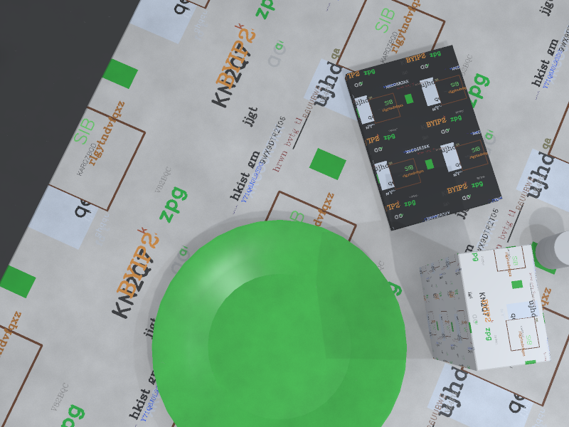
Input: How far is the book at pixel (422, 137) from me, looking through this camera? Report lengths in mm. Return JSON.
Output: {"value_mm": 766}
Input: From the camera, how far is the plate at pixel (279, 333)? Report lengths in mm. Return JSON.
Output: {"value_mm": 749}
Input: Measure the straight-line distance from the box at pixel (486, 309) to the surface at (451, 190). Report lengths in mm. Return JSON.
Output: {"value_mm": 202}
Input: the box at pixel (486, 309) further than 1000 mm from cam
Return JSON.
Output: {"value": false}
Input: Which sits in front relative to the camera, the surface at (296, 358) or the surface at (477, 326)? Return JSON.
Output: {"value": "surface at (477, 326)"}
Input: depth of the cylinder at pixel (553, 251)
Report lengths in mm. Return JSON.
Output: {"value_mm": 713}
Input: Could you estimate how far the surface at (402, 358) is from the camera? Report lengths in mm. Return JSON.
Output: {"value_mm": 727}
